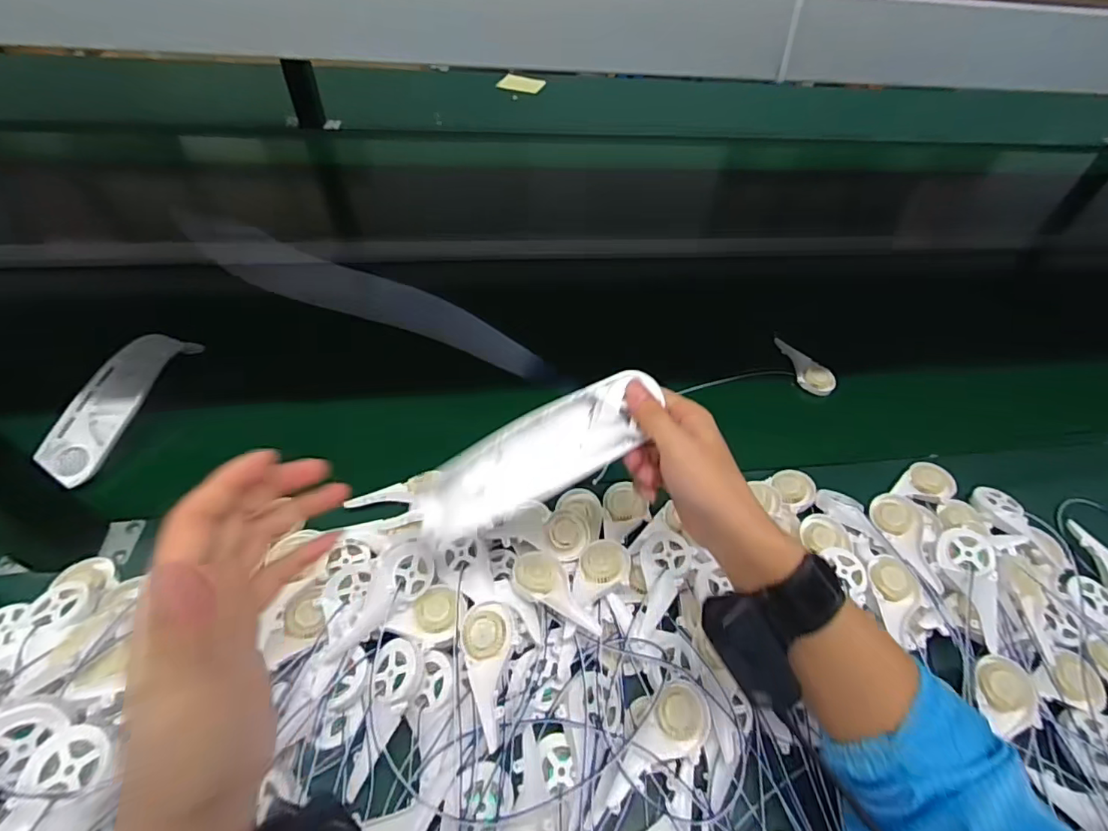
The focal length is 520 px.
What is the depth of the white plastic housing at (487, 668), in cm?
38.7
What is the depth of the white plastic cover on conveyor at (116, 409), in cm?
55.1
